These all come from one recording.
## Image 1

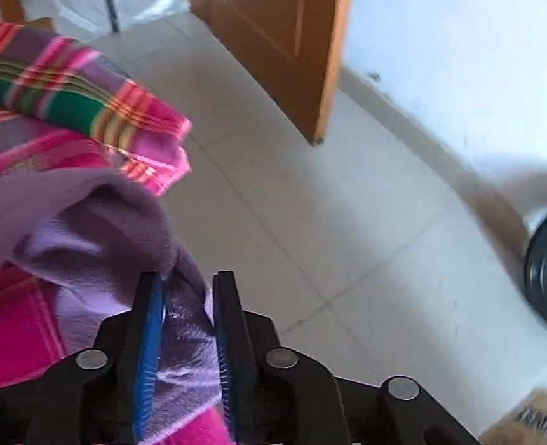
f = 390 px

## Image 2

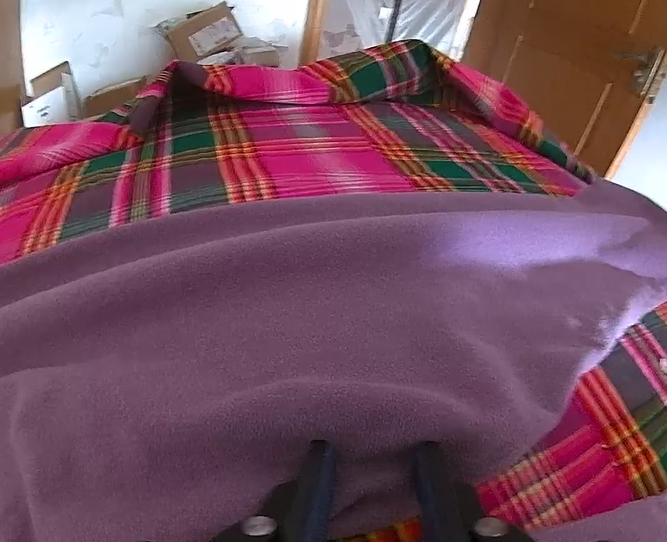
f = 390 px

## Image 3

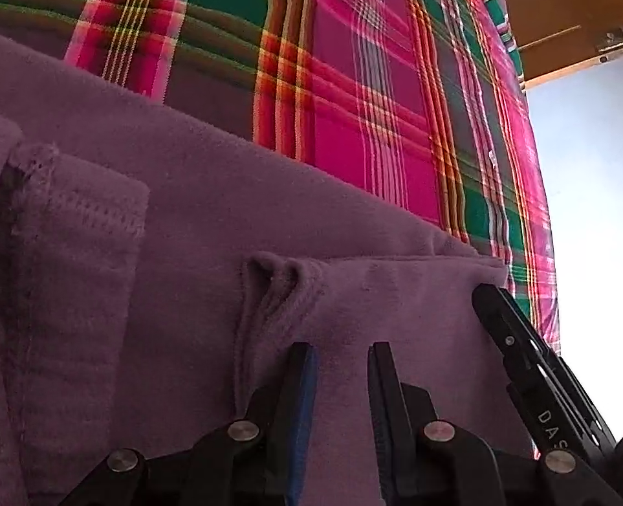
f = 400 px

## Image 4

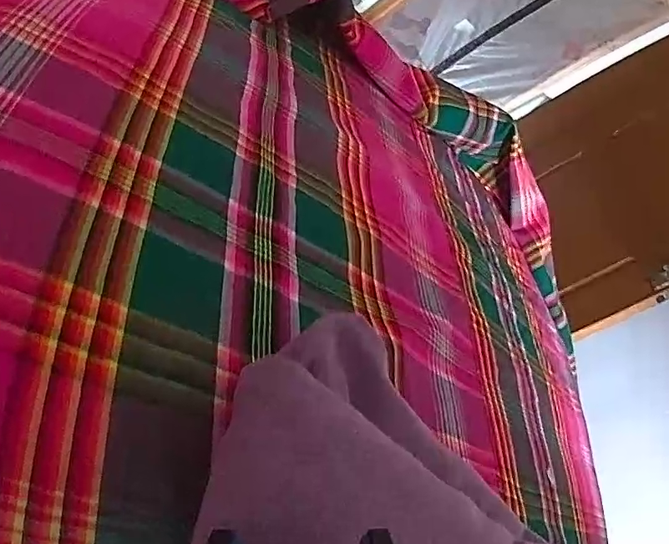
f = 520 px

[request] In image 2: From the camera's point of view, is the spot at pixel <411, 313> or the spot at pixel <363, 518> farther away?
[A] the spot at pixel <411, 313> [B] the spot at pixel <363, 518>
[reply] [A] the spot at pixel <411, 313>
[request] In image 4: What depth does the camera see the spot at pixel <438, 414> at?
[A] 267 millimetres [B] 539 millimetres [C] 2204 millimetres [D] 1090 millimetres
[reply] [A] 267 millimetres
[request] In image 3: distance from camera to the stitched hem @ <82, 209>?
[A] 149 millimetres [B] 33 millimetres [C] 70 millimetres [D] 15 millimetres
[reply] [C] 70 millimetres
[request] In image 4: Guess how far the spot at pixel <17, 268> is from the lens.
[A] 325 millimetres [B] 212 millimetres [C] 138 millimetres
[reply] [C] 138 millimetres
